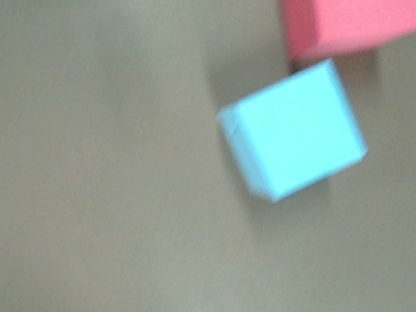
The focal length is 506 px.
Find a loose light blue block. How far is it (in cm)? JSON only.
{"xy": [291, 130], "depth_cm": 29.5}
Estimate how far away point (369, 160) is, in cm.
35.8
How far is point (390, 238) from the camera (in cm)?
36.4
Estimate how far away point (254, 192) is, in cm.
36.0
